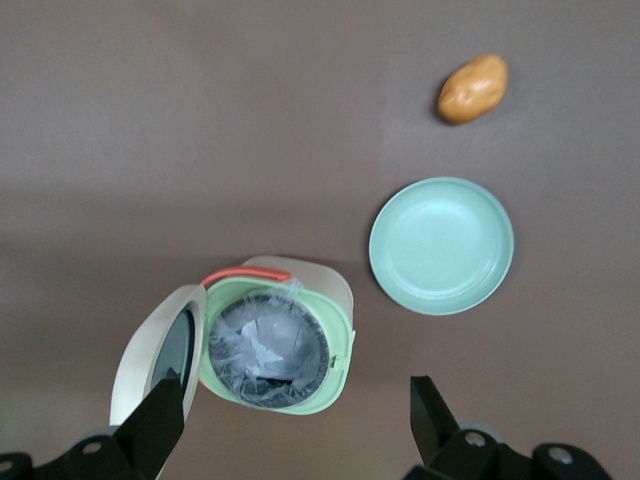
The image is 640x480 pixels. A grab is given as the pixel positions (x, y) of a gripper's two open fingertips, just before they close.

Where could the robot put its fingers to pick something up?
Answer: [[454, 63], [487, 121]]

